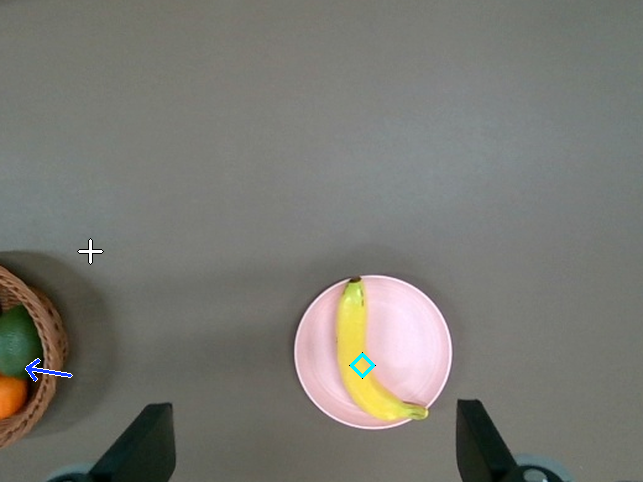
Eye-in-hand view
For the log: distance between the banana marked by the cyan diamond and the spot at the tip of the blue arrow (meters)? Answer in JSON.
{"value_m": 0.408}

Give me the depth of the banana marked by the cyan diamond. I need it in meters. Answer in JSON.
{"value_m": 0.600}

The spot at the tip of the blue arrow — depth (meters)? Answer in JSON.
{"value_m": 0.597}

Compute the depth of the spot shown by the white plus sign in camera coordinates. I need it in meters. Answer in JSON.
{"value_m": 0.642}

